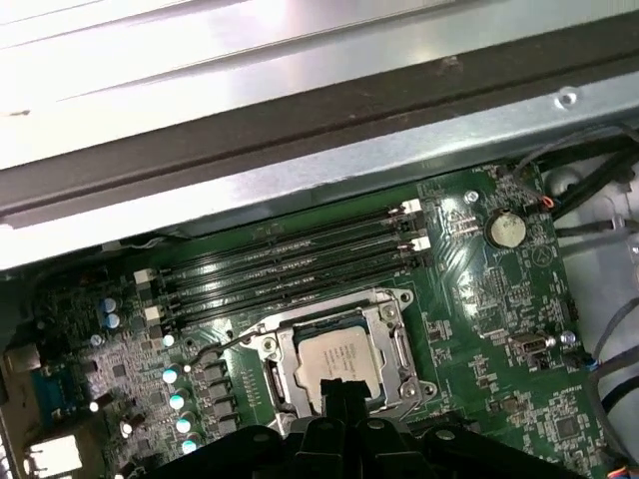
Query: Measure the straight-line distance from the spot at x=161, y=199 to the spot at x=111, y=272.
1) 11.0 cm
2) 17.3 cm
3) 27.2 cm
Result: 2) 17.3 cm
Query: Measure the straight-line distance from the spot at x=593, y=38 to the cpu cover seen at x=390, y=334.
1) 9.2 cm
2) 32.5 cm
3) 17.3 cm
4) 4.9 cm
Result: 3) 17.3 cm
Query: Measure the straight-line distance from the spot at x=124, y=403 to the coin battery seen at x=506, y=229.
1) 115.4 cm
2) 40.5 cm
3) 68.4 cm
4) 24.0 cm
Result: 4) 24.0 cm
